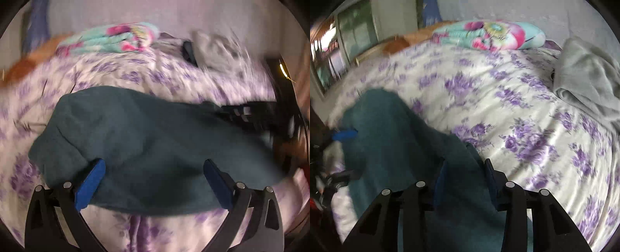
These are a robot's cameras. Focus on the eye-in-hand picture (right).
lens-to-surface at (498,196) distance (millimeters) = 69
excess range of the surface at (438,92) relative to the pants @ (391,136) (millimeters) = 61
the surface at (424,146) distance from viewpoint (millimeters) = 130
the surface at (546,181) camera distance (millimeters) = 100
